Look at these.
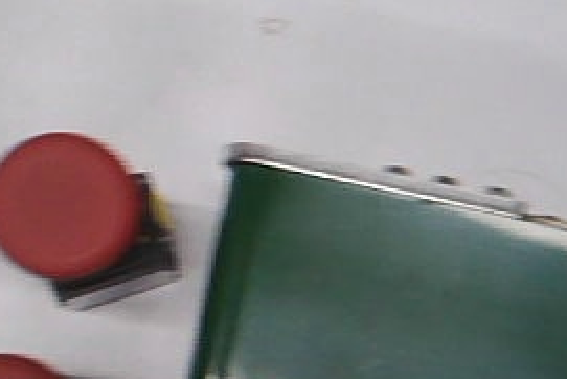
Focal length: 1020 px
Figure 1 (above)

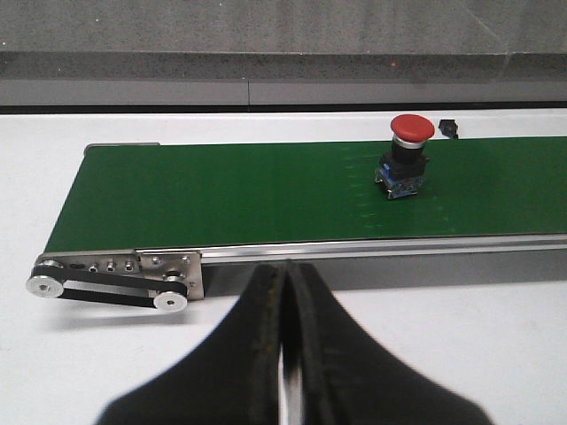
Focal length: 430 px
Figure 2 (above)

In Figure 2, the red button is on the right.
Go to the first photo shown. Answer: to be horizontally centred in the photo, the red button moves right.
